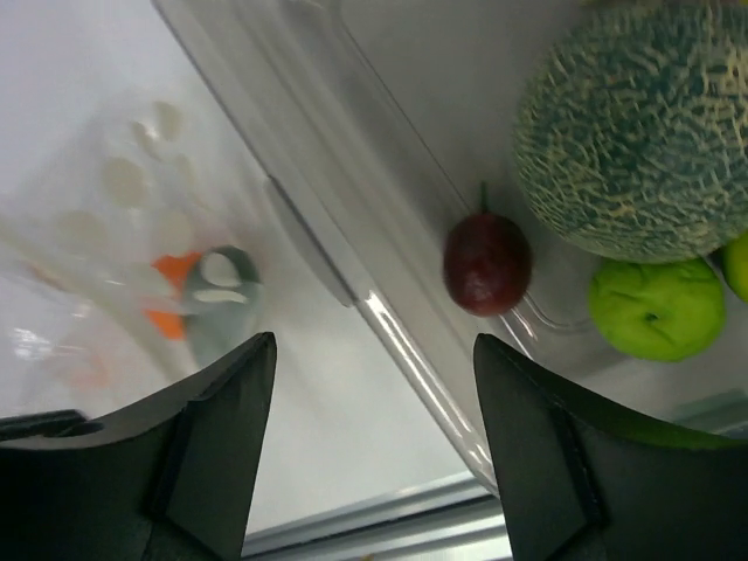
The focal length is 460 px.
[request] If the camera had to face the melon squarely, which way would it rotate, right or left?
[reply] Right
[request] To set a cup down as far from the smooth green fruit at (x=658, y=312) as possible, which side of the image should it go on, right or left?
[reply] Left
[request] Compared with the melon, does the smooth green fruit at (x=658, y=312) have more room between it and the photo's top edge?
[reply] Yes
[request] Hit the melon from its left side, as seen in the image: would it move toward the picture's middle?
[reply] No
